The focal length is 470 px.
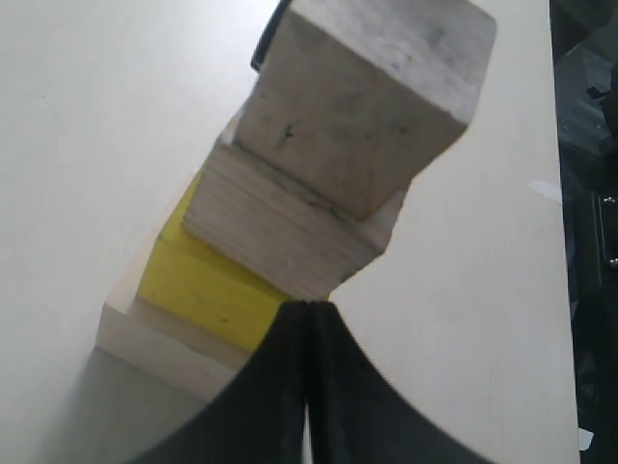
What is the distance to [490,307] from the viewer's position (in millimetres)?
376

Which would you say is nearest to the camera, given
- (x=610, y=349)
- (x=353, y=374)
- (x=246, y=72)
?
(x=353, y=374)

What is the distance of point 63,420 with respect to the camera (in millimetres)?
232

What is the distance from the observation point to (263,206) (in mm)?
122

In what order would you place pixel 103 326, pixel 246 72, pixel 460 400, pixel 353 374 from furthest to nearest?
pixel 246 72
pixel 460 400
pixel 103 326
pixel 353 374

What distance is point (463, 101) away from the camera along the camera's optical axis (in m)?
0.088

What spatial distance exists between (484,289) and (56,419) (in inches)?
12.00

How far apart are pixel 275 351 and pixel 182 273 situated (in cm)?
7.8

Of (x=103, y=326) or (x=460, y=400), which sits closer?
(x=103, y=326)

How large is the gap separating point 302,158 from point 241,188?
0.022 metres

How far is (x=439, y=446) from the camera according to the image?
0.205 ft

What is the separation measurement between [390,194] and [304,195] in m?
0.021

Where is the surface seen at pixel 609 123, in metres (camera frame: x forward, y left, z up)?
(1.188, -0.750, 0.216)

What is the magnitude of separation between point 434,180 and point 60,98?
29.3 cm

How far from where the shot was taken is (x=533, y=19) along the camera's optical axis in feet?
2.065

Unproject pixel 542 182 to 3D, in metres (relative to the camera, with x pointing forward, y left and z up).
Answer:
(0.477, -0.234, 0.028)

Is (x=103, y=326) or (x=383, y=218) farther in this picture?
(x=103, y=326)

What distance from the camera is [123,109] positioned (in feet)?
1.054

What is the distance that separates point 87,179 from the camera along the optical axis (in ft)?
0.952

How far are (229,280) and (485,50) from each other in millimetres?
100

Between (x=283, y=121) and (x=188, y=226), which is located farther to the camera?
(x=188, y=226)

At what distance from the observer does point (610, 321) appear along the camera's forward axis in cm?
41.3

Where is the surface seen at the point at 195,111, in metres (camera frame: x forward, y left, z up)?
(0.345, 0.080, 0.071)
